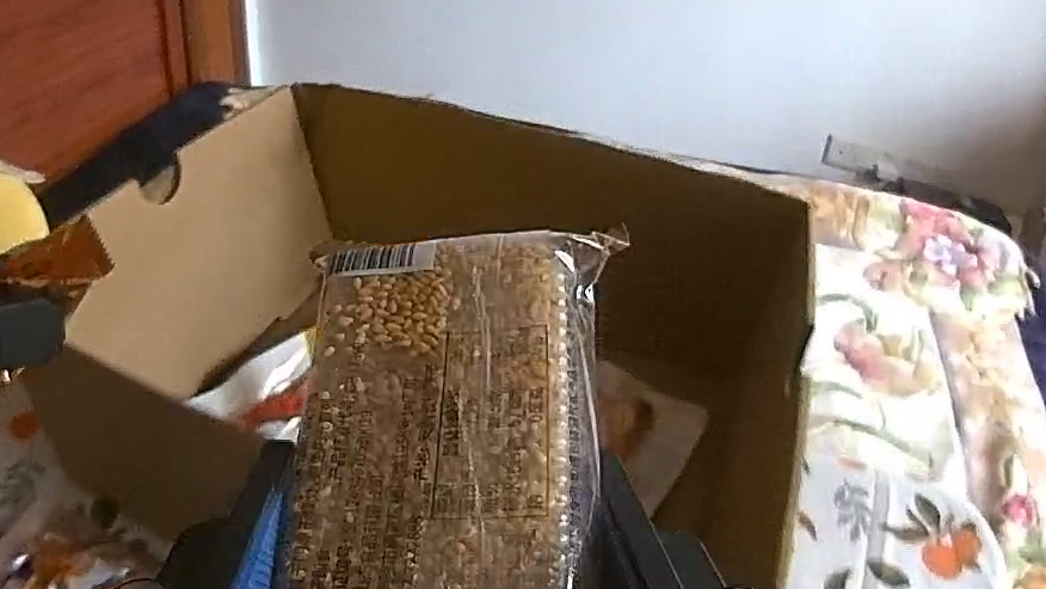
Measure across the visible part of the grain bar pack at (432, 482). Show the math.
Real size ~ 4.4 cm
Endpoints: (298, 475), (597, 491)
Apparent size = sqrt((597 - 298)**2 + (491 - 475)**2) = 299 px
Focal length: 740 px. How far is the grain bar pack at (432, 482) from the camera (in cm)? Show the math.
Depth = focal length * real size / apparent size = 740 * 4.4 / 299 = 10.9 cm
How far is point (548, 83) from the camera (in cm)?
202.3
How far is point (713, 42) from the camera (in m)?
1.782
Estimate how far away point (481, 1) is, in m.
1.959
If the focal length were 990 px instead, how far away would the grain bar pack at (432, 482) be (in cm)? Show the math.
Depth = focal length * real size / apparent size = 990 * 4.4 / 299 = 14.6 cm
